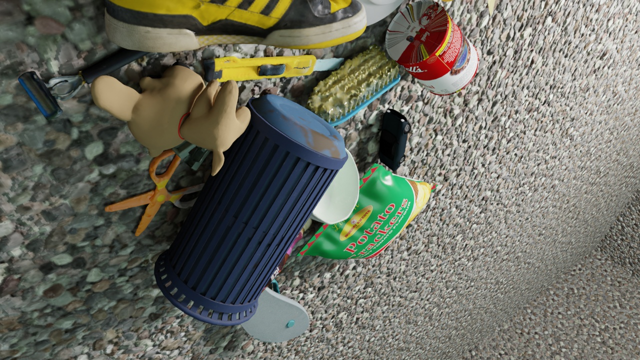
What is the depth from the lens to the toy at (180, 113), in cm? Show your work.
Opposite edges: (91, 84), (244, 131)
True span across the line of sight ~ 15.4 cm
Span in pixels = sqrt((244 - 91)**2 + (131 - 84)**2) = 160 px
Focal length ~ 460 px
Distance = focal length * true span / span in pixels = 460 * 15.4 / 160 = 44.3 cm
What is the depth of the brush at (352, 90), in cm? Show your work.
Opposite edges: (315, 113), (389, 58)
True span across the line of sight ~ 12.1 cm
Span in pixels = sqrt((389 - 315)**2 + (113 - 58)**2) = 92 px
Distance = focal length * true span / span in pixels = 460 * 12.1 / 92 = 60.5 cm
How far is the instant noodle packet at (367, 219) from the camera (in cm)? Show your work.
Opposite edges: (298, 254), (434, 186)
True span across the line of sight ~ 26.5 cm
Span in pixels = sqrt((434 - 298)**2 + (254 - 186)**2) = 152 px
Distance = focal length * true span / span in pixels = 460 * 26.5 / 152 = 80.2 cm
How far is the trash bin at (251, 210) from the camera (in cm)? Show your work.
Opposite edges: (308, 109), (189, 315)
True span across the line of sight ~ 28.1 cm
Span in pixels = sqrt((308 - 189)**2 + (315 - 109)**2) = 238 px
Distance = focal length * true span / span in pixels = 460 * 28.1 / 238 = 54.3 cm
